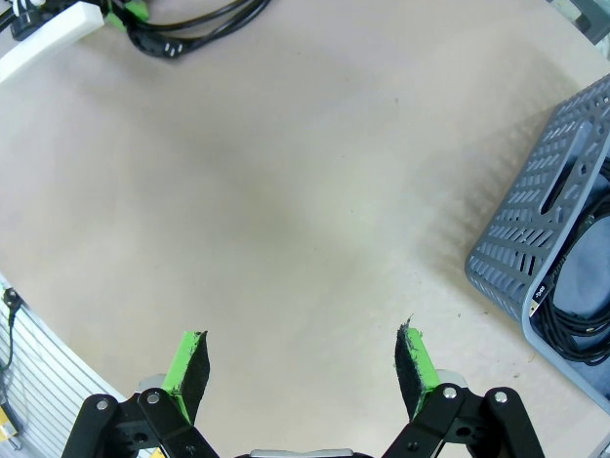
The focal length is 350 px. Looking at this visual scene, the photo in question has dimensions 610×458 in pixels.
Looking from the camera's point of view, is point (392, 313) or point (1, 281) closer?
point (392, 313)

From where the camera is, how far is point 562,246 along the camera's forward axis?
0.234m

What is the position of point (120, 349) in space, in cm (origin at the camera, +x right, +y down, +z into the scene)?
(-18.9, 12.2, 31.3)

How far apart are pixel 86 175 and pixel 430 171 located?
12.61 inches

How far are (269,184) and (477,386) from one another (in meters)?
0.265

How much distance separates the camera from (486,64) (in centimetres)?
25.9

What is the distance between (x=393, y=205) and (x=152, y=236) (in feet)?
0.693

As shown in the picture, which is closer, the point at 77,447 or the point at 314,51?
the point at 77,447

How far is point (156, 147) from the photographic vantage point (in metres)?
0.292

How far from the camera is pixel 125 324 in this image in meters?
0.310

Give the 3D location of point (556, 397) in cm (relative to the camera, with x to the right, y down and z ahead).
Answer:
(26.8, 17.7, 27.5)

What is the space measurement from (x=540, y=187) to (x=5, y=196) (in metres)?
0.538

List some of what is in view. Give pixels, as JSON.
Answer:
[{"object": "gripped cable", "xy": [193, 22]}]

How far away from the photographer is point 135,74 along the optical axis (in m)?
0.289

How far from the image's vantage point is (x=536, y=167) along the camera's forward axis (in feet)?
0.764

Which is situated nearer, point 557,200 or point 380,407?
point 557,200

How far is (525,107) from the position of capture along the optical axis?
0.259m

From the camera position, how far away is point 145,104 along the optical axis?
0.290 metres
